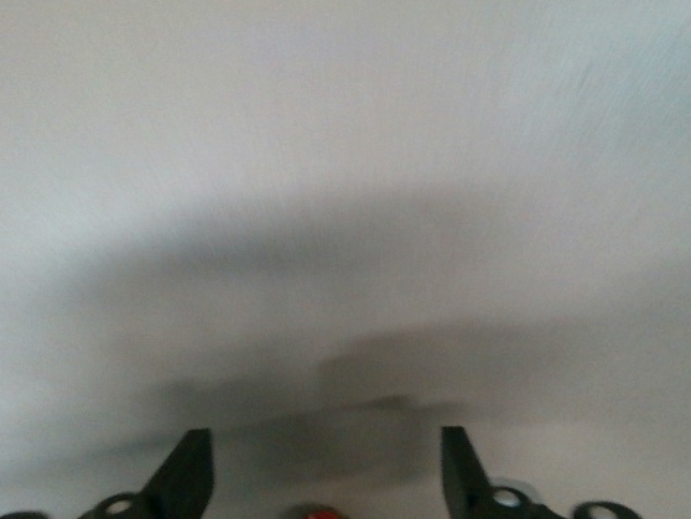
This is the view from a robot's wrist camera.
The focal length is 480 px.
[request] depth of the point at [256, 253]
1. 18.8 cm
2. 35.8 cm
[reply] 1
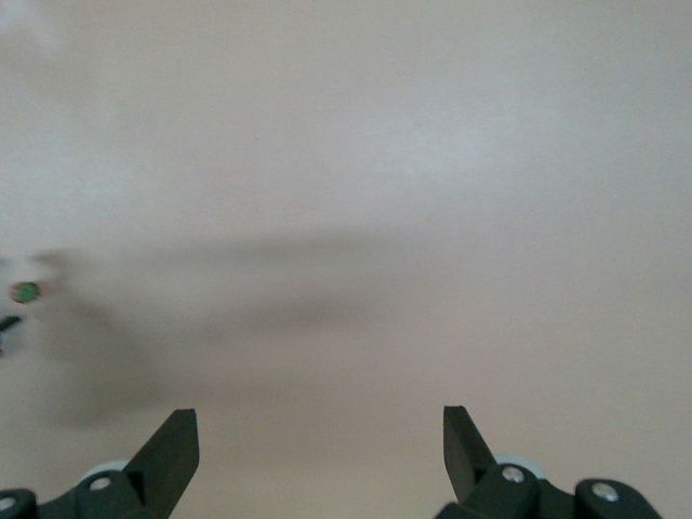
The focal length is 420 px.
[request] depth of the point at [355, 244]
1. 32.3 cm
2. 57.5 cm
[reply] 2
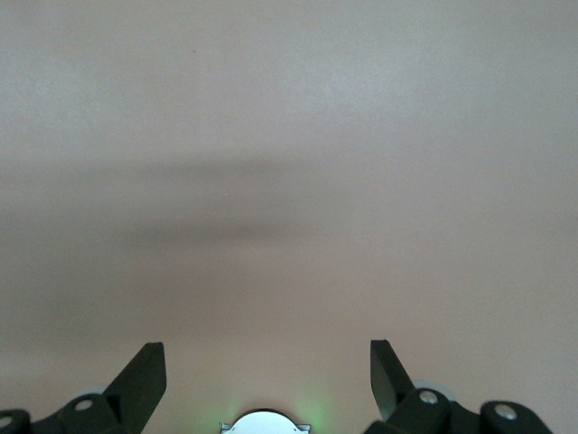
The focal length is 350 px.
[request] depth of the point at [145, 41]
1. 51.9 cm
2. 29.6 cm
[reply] 1
